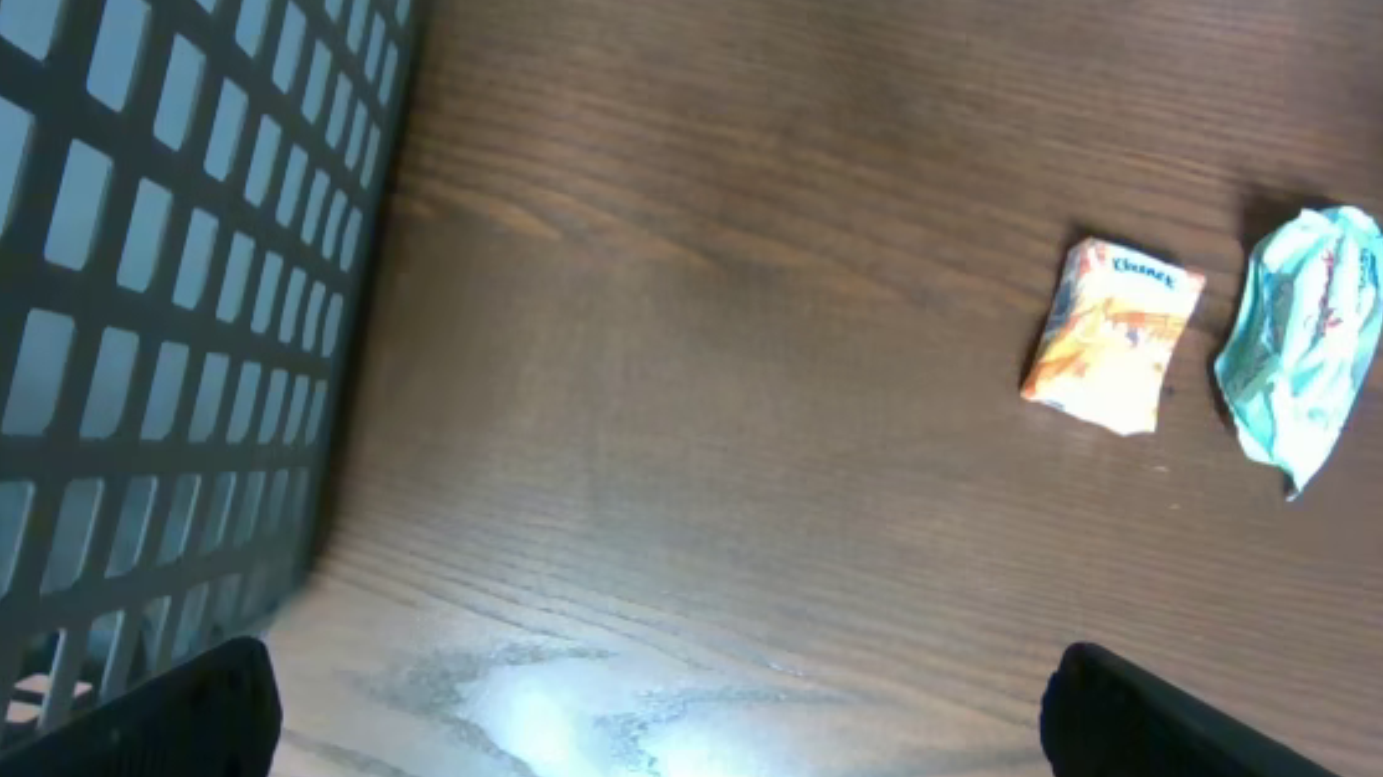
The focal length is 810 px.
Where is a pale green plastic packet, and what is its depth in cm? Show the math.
Pixel: (1302, 348)
Opposite edges: (1259, 460), (1347, 206)
Apparent size = sqrt((1347 - 1259)^2 + (460 - 206)^2) = 269 px
Physical size ≈ 11.3 cm
Depth = focal length * physical size / apparent size = 810 * 11.3 / 269 = 34.0 cm
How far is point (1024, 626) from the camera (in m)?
0.361
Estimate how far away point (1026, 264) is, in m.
0.374
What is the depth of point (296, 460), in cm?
32.0
